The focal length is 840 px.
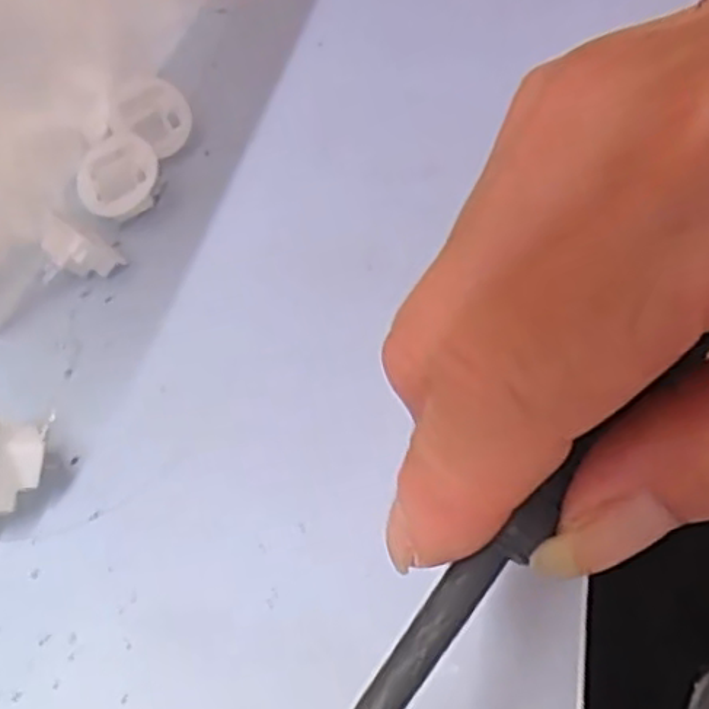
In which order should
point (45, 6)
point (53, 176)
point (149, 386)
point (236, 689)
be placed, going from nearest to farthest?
point (236, 689) < point (149, 386) < point (53, 176) < point (45, 6)

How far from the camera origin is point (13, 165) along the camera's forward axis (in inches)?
11.90

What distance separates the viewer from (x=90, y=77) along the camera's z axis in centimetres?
33.8

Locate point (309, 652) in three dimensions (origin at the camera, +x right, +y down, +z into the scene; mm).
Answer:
(-12, 77, 217)

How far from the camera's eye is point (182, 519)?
0.238m

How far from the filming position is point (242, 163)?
0.340 metres

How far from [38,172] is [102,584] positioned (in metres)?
0.164

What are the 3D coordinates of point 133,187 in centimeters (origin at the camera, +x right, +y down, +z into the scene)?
(-8.3, -6.3, 30.6)

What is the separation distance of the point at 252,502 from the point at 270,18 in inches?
10.48

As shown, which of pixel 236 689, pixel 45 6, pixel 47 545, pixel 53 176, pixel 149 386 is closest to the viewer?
pixel 236 689

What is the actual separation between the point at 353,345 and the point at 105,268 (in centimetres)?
9.3

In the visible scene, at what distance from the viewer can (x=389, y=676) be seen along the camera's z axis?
5.43 inches

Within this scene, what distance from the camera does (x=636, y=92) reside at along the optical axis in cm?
12.2

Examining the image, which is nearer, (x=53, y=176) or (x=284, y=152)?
(x=53, y=176)

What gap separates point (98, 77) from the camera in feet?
1.117

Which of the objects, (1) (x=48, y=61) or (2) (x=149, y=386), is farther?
(1) (x=48, y=61)

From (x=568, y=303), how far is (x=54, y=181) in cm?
24.9

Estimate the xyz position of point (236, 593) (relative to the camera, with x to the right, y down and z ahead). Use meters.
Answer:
(-0.032, 0.064, 0.224)

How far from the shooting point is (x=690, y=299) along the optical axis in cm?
11.0

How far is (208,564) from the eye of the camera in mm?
228

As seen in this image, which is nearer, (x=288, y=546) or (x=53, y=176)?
(x=288, y=546)
